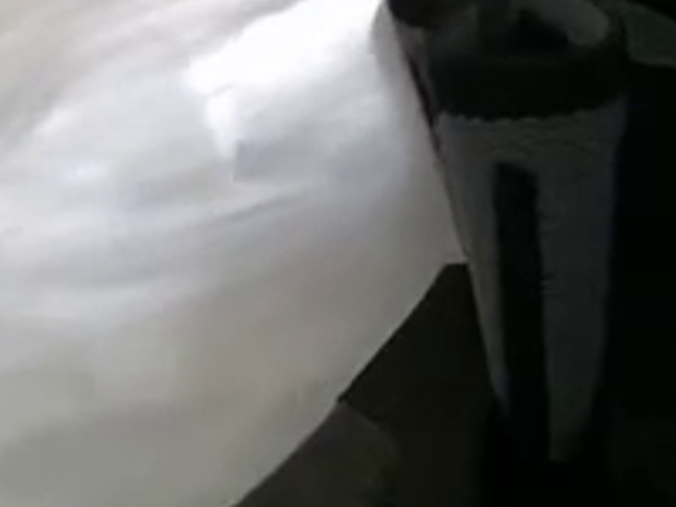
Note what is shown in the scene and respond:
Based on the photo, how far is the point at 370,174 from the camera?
0.374 ft

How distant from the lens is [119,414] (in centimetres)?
11.4

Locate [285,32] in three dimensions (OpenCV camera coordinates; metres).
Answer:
(-0.005, -0.023, 0.114)

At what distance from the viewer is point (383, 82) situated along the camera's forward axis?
0.373 ft

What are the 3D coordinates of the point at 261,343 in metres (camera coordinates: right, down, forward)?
(-0.007, 0.009, 0.114)

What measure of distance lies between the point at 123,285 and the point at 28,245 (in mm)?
10

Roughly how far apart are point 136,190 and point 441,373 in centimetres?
4.6

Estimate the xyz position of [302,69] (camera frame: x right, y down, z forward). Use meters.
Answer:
(-0.004, -0.019, 0.114)

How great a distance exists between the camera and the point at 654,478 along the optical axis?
0.066m

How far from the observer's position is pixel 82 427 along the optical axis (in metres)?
0.114

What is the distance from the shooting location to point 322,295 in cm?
11.4

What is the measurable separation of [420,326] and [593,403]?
0.018 meters

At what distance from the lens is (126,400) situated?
0.375ft

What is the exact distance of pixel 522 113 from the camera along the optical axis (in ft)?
0.212

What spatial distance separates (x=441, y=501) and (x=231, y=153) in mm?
58

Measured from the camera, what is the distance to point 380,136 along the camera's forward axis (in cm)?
11.4
